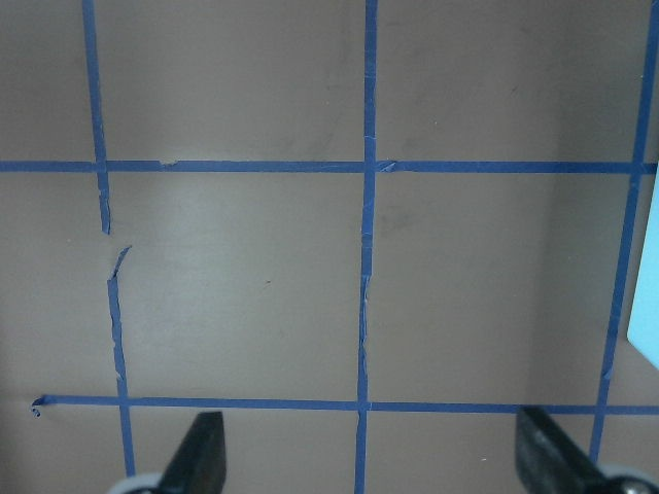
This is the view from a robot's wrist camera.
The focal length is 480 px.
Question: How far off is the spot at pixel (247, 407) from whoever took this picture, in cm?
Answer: Looks like 49.1cm.

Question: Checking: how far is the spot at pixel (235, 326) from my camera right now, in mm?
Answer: About 471mm from the camera.

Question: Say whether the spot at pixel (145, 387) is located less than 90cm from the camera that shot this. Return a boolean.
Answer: true

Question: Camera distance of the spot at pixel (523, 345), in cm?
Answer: 46.7cm.

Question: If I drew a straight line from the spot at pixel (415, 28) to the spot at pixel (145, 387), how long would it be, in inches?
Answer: That's roughly 17.0in.

